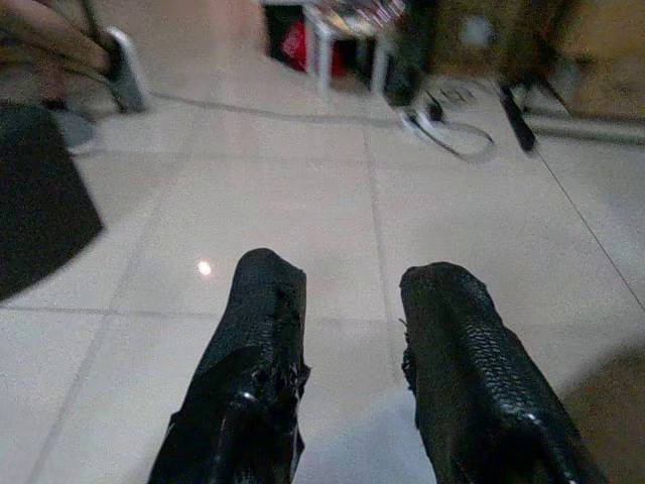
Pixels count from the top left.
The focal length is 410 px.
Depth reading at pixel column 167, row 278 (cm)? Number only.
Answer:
88.9
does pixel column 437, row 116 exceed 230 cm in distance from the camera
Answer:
no
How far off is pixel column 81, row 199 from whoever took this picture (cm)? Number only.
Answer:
90.8
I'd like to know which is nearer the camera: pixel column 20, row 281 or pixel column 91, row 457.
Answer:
pixel column 91, row 457
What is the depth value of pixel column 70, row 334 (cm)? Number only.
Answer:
80.4
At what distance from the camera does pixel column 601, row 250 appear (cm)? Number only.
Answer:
97.5
